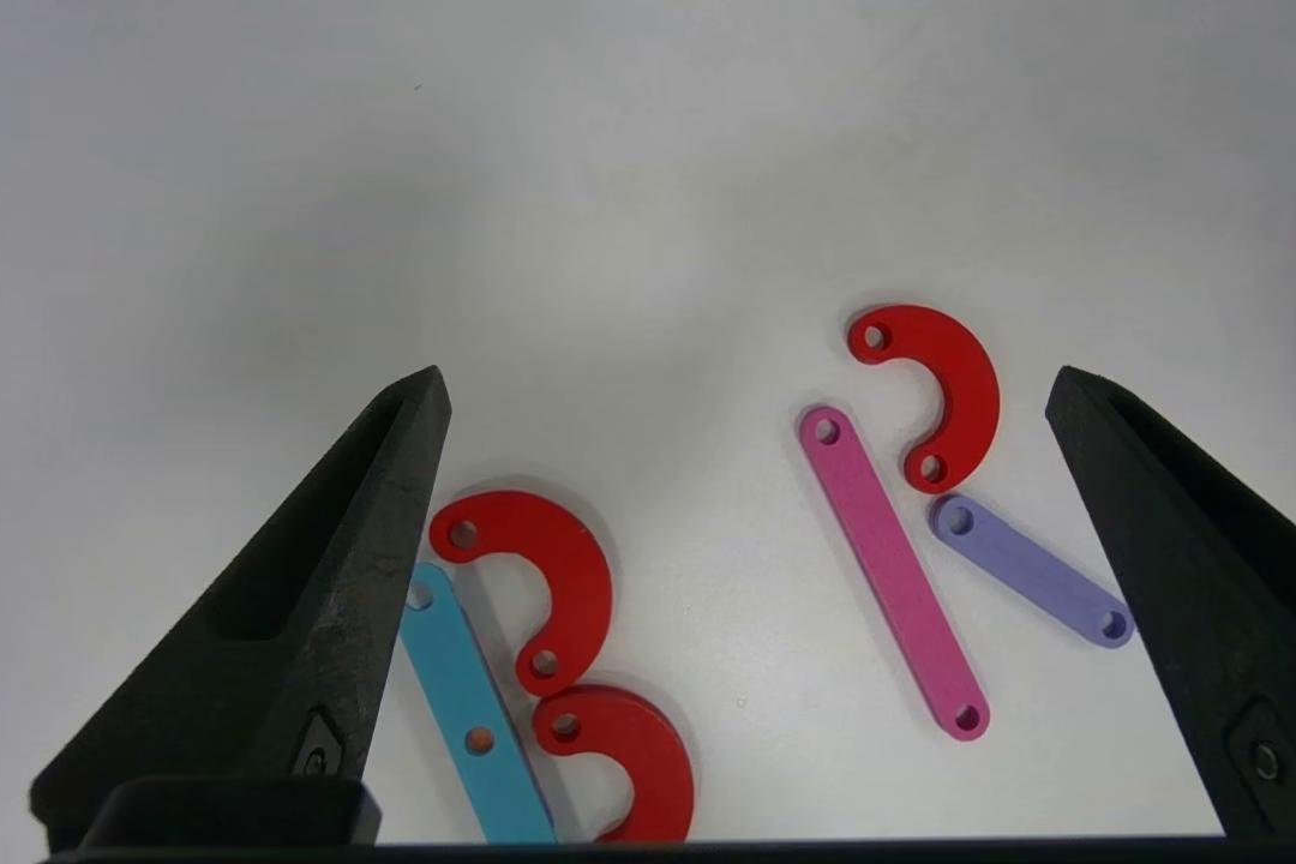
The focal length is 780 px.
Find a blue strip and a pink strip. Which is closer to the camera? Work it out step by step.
Blue strip: pixel (438, 631), depth ≈ 24.7 cm
Pink strip: pixel (827, 436), depth ≈ 27.5 cm
Comparison: 24.7 < 27.5
Answer: blue strip
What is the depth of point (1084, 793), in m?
0.284
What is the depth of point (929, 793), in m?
0.277
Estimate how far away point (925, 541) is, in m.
0.279
